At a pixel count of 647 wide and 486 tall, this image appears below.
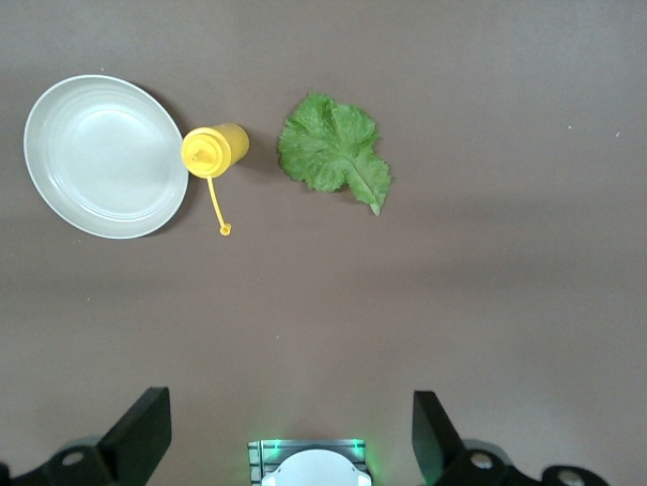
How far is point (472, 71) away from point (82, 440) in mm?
802

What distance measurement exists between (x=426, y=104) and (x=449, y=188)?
113mm

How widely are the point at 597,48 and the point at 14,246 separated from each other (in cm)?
79.4

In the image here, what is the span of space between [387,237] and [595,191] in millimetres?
283

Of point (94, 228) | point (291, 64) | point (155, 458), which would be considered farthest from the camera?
point (94, 228)

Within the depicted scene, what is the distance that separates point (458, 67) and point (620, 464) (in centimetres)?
71.9

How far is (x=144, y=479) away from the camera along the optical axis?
128mm

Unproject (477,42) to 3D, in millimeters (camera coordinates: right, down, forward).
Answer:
(183, -238, 492)

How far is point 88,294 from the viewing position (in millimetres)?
588

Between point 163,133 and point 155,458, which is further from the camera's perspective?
point 163,133

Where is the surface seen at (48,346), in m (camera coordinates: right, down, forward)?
(-0.413, 0.155, 0.613)

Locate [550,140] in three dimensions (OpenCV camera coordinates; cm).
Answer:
(29.1, -13.1, 53.0)

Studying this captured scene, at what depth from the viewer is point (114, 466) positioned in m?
0.111

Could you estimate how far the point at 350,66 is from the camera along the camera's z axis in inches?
19.61

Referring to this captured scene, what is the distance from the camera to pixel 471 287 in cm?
59.3

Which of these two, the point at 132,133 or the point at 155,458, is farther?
the point at 132,133

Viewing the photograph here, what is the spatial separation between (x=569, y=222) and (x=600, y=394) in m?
0.308

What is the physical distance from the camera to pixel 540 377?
0.646 m

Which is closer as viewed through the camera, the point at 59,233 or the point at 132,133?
the point at 132,133

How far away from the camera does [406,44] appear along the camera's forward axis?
49.1 centimetres

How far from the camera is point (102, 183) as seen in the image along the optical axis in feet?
1.742

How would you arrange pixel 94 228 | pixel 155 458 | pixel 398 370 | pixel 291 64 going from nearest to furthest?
pixel 155 458 → pixel 291 64 → pixel 94 228 → pixel 398 370

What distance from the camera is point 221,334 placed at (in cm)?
61.1
